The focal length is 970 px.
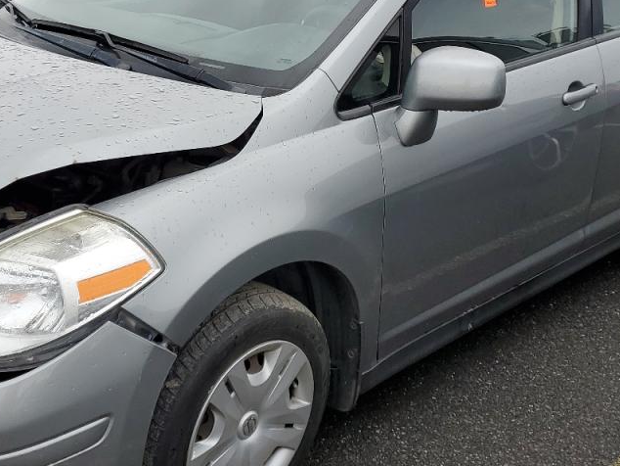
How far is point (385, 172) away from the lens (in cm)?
255

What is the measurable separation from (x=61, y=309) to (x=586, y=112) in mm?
1968

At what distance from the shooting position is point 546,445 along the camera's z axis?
299cm

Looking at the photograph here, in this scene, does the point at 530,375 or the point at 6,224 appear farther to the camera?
the point at 530,375

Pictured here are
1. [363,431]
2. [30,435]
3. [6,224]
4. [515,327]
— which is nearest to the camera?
[30,435]

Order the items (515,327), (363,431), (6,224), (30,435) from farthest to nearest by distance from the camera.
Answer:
(515,327)
(363,431)
(6,224)
(30,435)

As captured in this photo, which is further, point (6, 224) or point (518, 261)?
point (518, 261)

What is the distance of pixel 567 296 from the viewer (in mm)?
3996

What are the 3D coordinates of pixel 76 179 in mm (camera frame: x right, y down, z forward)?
(-585, -133, 2403)

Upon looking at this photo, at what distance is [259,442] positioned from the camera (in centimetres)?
243

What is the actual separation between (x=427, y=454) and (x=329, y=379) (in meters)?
0.46

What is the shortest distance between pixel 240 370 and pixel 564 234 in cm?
154

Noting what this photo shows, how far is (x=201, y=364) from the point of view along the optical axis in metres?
2.16

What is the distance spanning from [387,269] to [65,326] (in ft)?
3.27

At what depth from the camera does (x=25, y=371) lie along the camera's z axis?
76.1 inches

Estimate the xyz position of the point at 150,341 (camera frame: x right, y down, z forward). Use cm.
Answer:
(-34, 23, 205)

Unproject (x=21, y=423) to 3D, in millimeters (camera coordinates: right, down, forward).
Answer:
(-572, 376, 1911)

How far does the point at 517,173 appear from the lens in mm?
3011

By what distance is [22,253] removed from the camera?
6.71ft

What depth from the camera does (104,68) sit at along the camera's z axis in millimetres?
2608

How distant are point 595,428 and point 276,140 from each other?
1.47 metres

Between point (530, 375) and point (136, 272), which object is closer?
point (136, 272)

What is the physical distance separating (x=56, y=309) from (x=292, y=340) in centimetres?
65
